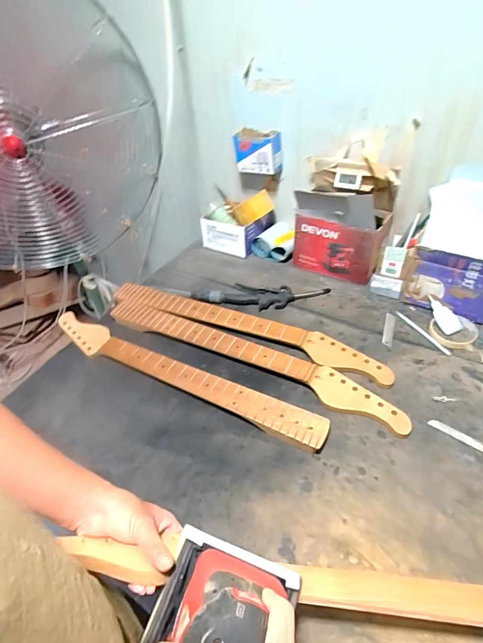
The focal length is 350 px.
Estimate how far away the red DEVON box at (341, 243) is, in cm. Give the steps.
Endpoints: (294, 229), (390, 229)
True span ~ 22.7 cm
Span in the image = 390 - 294 = 96 px
Depth = focal length * true span / span in the image = 350 * 22.7 / 96 = 82.8 cm
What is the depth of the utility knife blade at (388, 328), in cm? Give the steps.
Endpoints: (391, 313), (386, 346)
True span ~ 7.1 cm
Span in the image = sqrt((391 - 386)**2 + (346 - 313)**2) = 33 px
Depth = focal length * true span / span in the image = 350 * 7.1 / 33 = 75.3 cm
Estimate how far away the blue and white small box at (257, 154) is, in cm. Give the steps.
Endpoints: (234, 151), (282, 151)
True span ~ 12.0 cm
Span in the image = 282 - 234 = 48 px
Depth = focal length * true span / span in the image = 350 * 12.0 / 48 = 87.5 cm
